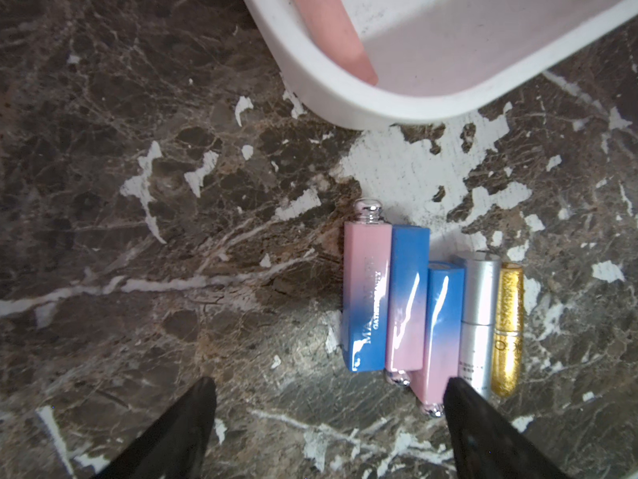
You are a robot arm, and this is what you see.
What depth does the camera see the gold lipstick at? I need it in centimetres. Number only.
14.7
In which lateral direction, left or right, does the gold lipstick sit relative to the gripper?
right
